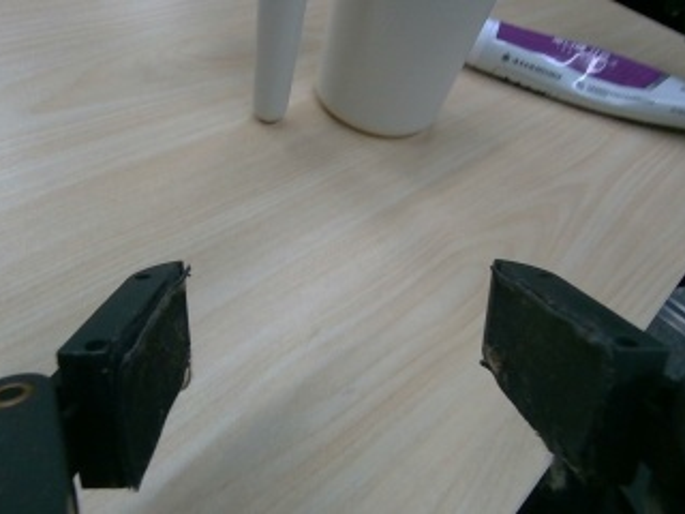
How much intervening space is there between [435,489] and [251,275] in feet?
0.308

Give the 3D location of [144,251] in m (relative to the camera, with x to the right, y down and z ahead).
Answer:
(-0.074, -0.002, 0.167)

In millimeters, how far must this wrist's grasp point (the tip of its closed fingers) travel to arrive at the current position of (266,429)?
56

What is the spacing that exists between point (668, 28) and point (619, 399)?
550 mm

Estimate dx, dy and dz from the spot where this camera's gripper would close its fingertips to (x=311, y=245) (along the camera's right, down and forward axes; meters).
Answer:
(-0.013, -0.012, 0.076)

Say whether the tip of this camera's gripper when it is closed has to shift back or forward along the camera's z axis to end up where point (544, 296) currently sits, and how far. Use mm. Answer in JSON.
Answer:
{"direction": "back", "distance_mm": 30}

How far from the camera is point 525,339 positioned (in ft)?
0.288

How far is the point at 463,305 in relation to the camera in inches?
7.47

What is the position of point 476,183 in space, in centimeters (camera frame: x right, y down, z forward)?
(6.7, -3.8, 24.3)

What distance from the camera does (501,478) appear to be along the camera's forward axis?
149 millimetres

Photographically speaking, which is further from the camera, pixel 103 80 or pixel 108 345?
pixel 103 80

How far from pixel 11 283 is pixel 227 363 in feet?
0.255

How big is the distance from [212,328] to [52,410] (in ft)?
0.324

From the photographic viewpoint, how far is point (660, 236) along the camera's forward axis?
0.251 meters

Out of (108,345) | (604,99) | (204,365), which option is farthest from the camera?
(604,99)

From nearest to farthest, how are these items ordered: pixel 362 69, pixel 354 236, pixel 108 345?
pixel 108 345 < pixel 354 236 < pixel 362 69

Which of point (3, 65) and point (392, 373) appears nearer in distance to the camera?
point (392, 373)

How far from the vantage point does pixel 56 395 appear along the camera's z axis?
0.200 ft

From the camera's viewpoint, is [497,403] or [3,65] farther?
[3,65]

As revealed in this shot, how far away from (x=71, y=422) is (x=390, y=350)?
120 mm

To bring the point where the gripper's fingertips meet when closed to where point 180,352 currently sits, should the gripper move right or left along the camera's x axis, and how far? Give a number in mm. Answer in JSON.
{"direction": "left", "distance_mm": 31}

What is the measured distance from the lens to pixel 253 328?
0.523 ft

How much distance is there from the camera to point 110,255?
0.532 feet

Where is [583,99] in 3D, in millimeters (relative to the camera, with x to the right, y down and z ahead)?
(154, -101, 311)

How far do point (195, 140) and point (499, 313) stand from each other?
167 mm

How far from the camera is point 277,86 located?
21.5 cm

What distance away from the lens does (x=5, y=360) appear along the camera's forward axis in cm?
13.1
